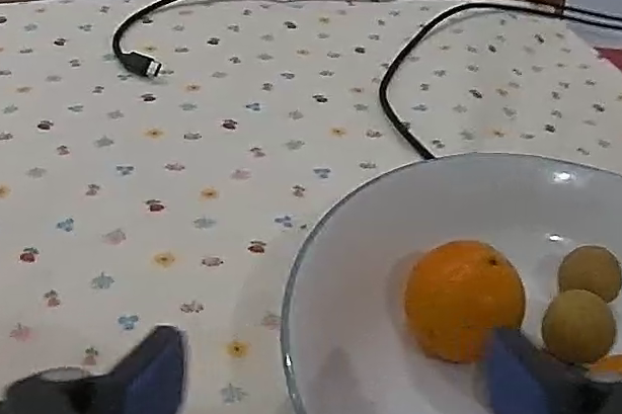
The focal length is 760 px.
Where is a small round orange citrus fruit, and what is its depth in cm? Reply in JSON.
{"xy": [462, 288], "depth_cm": 23.7}
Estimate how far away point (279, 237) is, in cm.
29.7
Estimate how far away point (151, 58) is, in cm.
38.5
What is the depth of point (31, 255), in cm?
26.7
